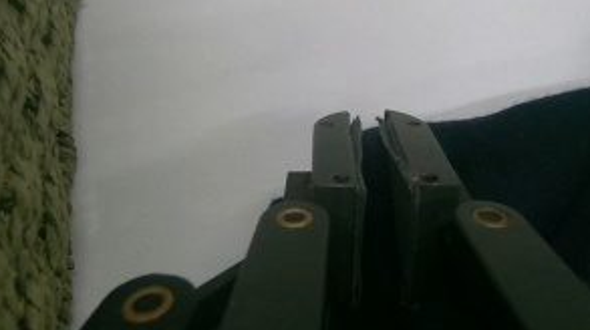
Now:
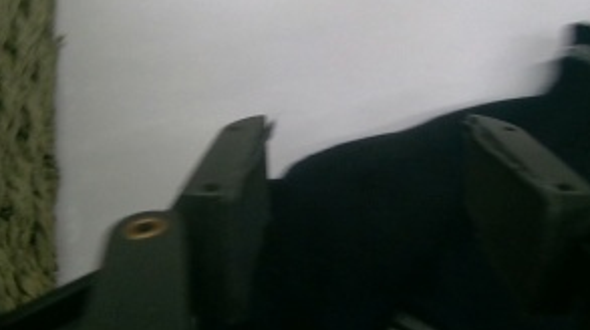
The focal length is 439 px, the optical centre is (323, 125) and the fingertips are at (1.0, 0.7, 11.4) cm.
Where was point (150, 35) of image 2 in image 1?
out of view
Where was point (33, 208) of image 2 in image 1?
[42, 196]
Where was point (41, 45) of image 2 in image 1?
[55, 4]
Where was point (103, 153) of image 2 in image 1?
[126, 132]
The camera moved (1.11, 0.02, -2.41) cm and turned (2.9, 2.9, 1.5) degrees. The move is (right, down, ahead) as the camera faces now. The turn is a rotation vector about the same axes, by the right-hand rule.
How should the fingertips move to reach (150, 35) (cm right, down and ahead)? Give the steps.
In image 1: out of view, so can't triangulate
Depth ≈ 17.8 cm
Right of the camera = (x - centre x) · depth / focal length = (150 - 323) · 17.8 / 439 = -7.0 cm
Down from the camera = (y - centre y) · depth / focal length = (35 - 125) · 17.8 / 439 = -3.6 cm
Offset = (right, down, depth) - fingertips = (-7.0, -3.6, 17.8) - (1.0, 0.7, 11.4) = (-8.0, -4.3, 6.4) cm
Between the fingers? no
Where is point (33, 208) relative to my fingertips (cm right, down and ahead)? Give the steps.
In image 1: (42, 196)
Lens distortion: small
Without the rotation = (42, 196) rotated by (-2.9, -2.9, -1.5) degrees = (9, 230)
Shift in x = 9 - 33 = -24 px
Pixels from centre = 9 - 323 = -314 px
Depth = (focal length · move right - pixels from centre · move ahead) / shift = (439 · 1.11 - (-314) · (-2.41)) / (-24) = (487.29 - 756.74) / (-24) = -269.45 / (-24) = 11.2 cm
Right of the camera = (x - centre x) · depth / focal length = (33 - 323) · 11.2 / 439 = -7.4 cm
Down from the camera = (y - centre y) · depth / focal length = (208 - 125) · 11.2 / 439 = 2.1 cm
Offset = (right, down, depth) - fingertips = (-7.4, 2.1, 11.2) - (1.0, 0.7, 11.4) = (-8.4, 1.4, -0.2) cm
Between the fingers? no
